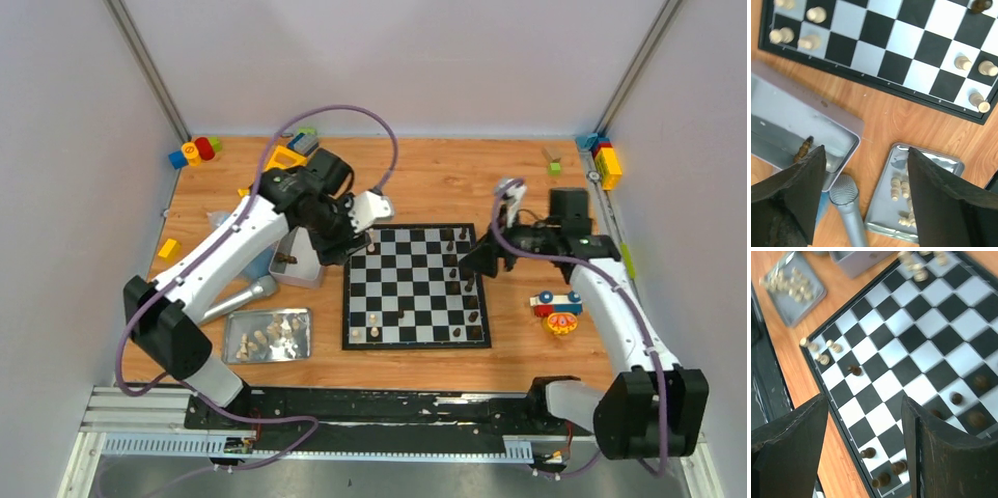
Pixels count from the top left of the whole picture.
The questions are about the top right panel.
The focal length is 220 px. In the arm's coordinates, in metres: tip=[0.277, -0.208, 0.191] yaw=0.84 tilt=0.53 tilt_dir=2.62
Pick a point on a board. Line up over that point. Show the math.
Board: at (914, 41)
Spot straight below the gripper: (882, 92)
Gap right in the picture: about 0.038 m
Gap up in the picture: about 0.069 m
Picture right, in the arm's axes = (cos(yaw), sin(yaw)) = (cos(0.84), sin(0.84)) = (0.667, 0.745)
Picture up, in the arm's axes = (-sin(yaw), cos(yaw)) = (-0.745, 0.667)
Move = gap right * picture right + gap up * picture up = 0.038 * (0.667, 0.745) + 0.069 * (-0.745, 0.667) = (-0.026, 0.074) m
Goal = tip + move = (0.277, -0.208) + (-0.026, 0.074) = (0.251, -0.134) m
Distance to move = sqrt((-0.026)^2 + 0.074^2) = 0.078 m
Already lined up (within 0.02 m)? 0.078 >= 0.02, so no
